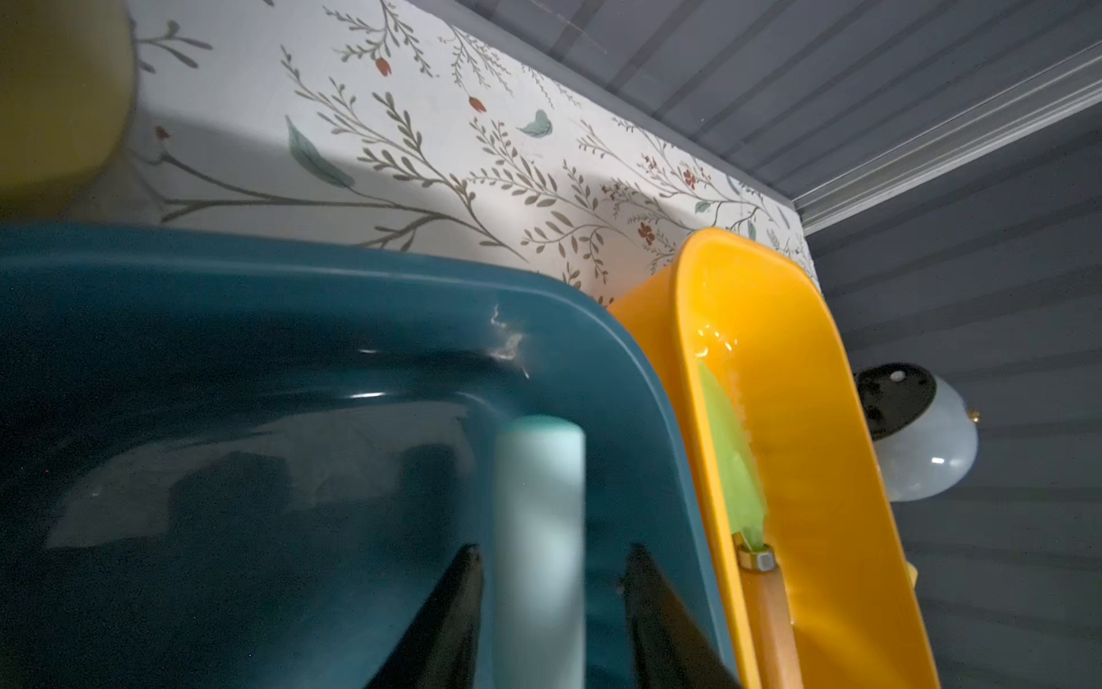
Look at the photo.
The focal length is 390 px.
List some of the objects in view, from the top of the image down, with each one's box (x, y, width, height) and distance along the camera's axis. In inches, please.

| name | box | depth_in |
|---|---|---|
| dark blue plastic bin | [0, 226, 734, 463] | 3.9 |
| yellow plastic bin | [610, 229, 329, 460] | 8.9 |
| green brush with wooden handle | [699, 362, 103, 327] | 7.3 |
| white round lamp | [856, 363, 123, 139] | 9.1 |

